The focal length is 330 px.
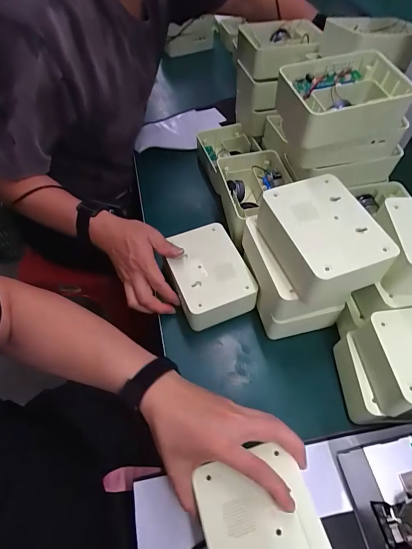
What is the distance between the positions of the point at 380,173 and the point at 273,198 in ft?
0.73

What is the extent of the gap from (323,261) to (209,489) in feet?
0.82

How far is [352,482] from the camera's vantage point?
14.75 inches

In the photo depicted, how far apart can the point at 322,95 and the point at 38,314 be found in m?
0.44

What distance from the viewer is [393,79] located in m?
0.41

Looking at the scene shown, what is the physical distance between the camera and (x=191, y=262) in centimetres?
48.1

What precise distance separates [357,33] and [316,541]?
0.67 metres

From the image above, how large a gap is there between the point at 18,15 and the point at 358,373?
603 mm

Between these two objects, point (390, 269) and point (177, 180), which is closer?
point (390, 269)

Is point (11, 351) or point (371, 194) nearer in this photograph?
point (11, 351)

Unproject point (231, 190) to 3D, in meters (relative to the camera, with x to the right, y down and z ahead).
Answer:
(0.040, -0.128, 0.503)

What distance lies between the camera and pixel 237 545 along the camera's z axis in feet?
0.95

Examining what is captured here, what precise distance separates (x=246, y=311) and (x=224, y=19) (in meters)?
0.79

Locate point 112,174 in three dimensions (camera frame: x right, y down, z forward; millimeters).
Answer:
(-189, -203, 663)

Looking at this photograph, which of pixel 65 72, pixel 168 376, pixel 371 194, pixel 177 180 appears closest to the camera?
pixel 168 376

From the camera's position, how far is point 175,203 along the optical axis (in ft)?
2.14

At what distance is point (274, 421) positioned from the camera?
1.056 ft

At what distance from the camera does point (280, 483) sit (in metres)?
0.30

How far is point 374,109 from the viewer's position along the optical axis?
15.20 inches

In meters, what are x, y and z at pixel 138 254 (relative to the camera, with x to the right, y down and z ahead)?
(-0.094, -0.028, 0.460)

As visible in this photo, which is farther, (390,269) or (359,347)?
(359,347)

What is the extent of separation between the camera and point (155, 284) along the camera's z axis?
467 mm

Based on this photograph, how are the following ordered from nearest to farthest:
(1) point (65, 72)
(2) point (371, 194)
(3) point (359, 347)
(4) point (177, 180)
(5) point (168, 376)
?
(5) point (168, 376), (3) point (359, 347), (1) point (65, 72), (2) point (371, 194), (4) point (177, 180)
